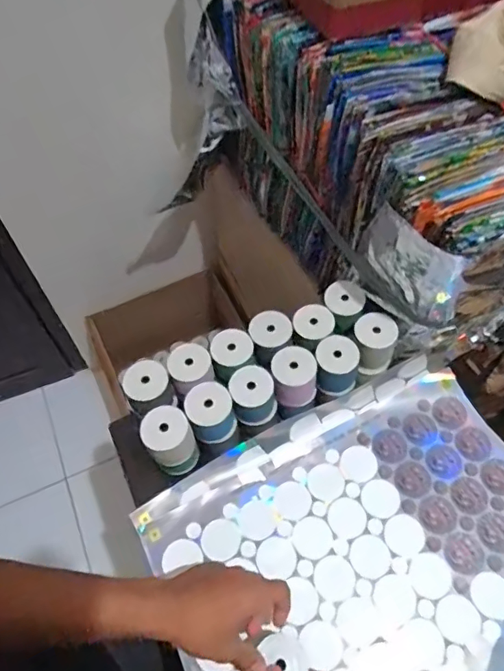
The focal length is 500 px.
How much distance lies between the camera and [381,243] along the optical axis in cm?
59.9

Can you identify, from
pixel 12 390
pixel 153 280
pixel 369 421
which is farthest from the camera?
pixel 12 390

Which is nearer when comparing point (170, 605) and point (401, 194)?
point (170, 605)

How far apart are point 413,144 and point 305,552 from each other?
0.496m

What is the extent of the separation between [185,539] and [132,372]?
8.71 inches

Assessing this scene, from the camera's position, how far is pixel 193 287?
1.421m

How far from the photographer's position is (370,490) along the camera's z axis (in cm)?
66.7

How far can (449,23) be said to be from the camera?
0.629 meters

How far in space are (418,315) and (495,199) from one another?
17.5cm

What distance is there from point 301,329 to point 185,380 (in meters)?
0.165

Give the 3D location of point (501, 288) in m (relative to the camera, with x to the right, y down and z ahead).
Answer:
(0.280, -0.053, 0.554)

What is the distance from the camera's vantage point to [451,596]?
59.6 cm

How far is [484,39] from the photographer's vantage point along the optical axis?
56.0 centimetres

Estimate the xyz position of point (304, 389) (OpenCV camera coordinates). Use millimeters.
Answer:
(70, 71, 660)

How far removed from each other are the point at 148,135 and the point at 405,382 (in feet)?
3.255

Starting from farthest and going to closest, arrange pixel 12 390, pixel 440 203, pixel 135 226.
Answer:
pixel 12 390 → pixel 135 226 → pixel 440 203

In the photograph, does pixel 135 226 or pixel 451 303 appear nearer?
pixel 451 303

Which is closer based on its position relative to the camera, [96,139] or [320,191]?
[320,191]

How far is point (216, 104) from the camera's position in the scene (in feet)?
2.986

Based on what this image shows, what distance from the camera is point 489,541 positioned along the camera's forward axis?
2.050 ft

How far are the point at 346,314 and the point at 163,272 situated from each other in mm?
814

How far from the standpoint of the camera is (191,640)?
456mm

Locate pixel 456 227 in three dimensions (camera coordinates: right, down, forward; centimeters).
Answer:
(20.7, -11.0, 50.1)
